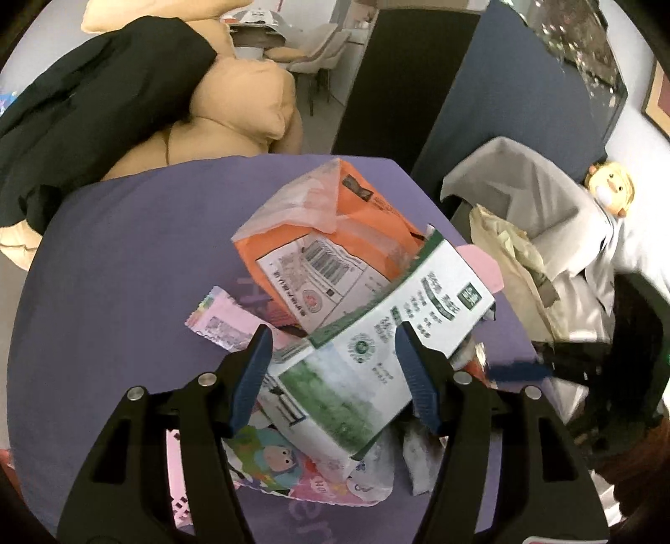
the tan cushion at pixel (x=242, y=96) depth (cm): 36
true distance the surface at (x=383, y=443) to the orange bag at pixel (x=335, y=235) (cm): 14
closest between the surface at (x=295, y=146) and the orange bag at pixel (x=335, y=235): orange bag at pixel (x=335, y=235)
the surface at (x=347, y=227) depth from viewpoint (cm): 18
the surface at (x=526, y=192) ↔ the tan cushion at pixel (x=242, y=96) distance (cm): 55
